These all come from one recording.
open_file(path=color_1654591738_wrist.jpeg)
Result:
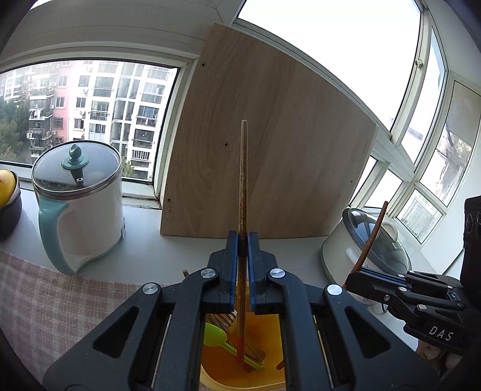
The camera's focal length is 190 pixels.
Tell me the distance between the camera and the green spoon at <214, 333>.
I'd say 0.127 meters.
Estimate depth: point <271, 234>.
Estimated at 0.468 meters.
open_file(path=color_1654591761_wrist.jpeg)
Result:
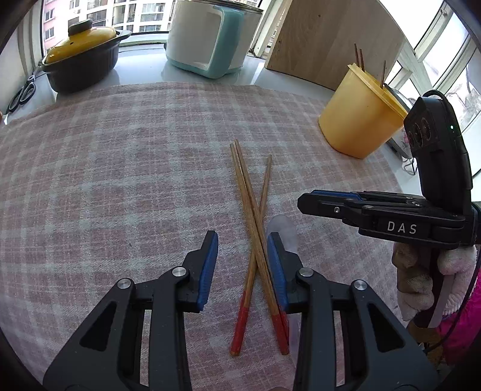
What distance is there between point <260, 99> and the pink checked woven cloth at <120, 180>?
They're about 0.256 meters apart.
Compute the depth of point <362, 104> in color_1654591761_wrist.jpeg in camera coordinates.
0.212 meters from the camera.
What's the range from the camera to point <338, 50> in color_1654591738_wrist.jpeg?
It's roughly 0.379 meters from the lens.
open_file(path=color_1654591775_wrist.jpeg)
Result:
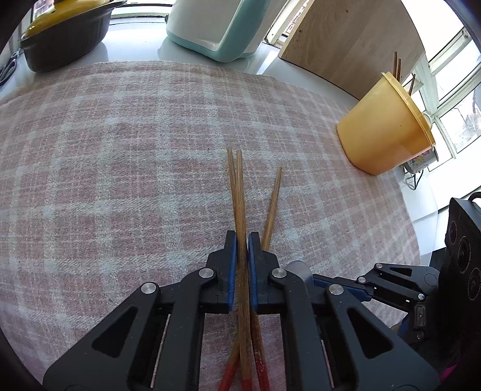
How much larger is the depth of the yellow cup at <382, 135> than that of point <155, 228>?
That's about 0.079 meters.
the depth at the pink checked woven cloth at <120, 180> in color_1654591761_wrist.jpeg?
It's about 0.154 meters away.
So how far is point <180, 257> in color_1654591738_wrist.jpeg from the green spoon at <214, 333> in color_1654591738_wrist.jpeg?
The distance is about 0.220 meters.
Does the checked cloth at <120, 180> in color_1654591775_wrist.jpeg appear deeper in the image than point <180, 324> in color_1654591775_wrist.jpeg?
yes
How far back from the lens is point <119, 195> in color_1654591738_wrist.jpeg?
0.256 meters, roughly.
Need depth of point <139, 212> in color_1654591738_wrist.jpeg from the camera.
Point <139, 212> in color_1654591738_wrist.jpeg sits about 0.374 meters away.
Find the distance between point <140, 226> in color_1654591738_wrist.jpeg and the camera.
Roughly 0.344 meters from the viewpoint.
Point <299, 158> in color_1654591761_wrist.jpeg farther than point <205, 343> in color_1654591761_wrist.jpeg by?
Something like 0.138 meters.
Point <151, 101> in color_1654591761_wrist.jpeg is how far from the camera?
0.216 meters from the camera.
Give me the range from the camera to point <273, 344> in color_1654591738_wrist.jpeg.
The camera is 0.205 meters from point <273, 344> in color_1654591738_wrist.jpeg.
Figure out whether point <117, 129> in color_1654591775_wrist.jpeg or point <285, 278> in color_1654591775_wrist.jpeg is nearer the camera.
Point <285, 278> in color_1654591775_wrist.jpeg.
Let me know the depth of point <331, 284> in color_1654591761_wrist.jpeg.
Depth: 0.071 meters.
